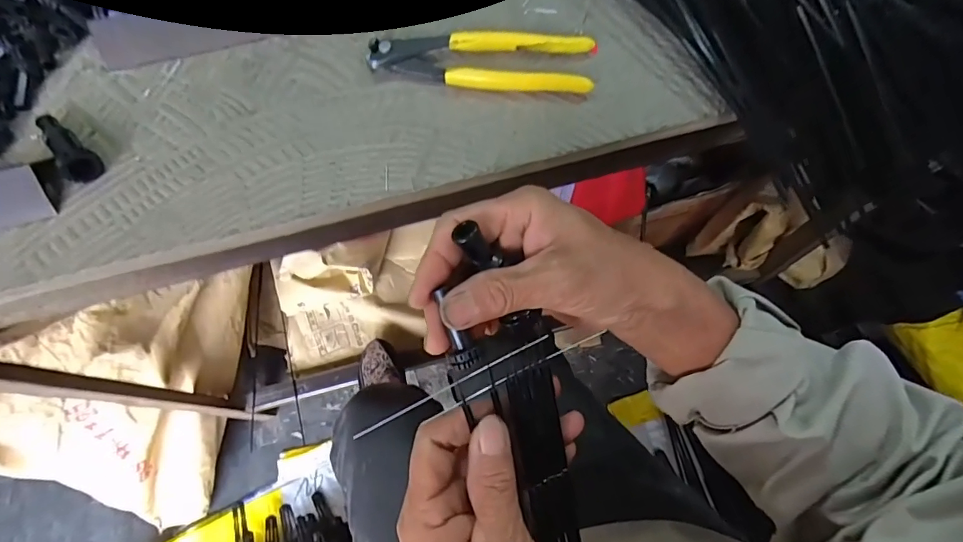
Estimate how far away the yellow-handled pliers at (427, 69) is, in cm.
34.7
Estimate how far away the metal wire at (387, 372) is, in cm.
20.0
